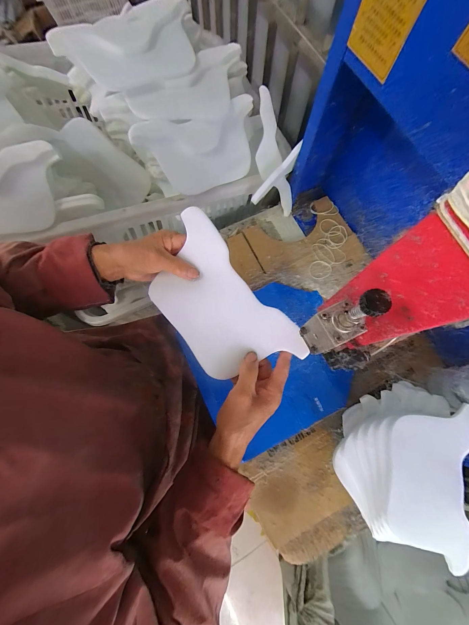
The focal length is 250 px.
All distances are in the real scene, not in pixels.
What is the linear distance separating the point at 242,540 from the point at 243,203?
1.228 metres

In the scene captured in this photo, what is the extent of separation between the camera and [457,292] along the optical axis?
0.133 metres

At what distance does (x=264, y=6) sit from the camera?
0.638m

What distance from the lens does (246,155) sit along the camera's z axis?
52.8 cm

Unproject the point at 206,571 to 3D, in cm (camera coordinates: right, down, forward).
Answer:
(-3.1, 28.8, 27.4)

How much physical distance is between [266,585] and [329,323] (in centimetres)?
123.9

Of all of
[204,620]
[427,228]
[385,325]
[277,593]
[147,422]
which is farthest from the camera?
[277,593]

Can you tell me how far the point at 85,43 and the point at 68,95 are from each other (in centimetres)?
34.5

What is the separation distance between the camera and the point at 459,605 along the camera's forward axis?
502mm

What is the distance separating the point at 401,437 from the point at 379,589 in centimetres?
39.6

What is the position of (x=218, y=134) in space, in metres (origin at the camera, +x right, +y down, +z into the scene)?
(-0.032, -0.357, 0.496)

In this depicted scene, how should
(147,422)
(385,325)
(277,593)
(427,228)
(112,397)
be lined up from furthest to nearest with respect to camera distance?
1. (277,593)
2. (147,422)
3. (112,397)
4. (385,325)
5. (427,228)

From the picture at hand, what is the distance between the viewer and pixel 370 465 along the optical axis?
1.287 ft

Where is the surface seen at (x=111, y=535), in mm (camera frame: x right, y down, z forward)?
(-109, 198, 219)

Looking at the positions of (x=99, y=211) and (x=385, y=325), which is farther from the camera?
(x=99, y=211)

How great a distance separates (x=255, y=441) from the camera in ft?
1.586

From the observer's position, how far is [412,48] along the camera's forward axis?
0.258 meters

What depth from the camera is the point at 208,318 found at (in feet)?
1.152

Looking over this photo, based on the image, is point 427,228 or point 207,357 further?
point 207,357

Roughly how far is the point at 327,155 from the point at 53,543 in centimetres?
72.3

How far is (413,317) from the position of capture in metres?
0.169

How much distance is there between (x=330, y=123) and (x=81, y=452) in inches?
25.54

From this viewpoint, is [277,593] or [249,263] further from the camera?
[277,593]
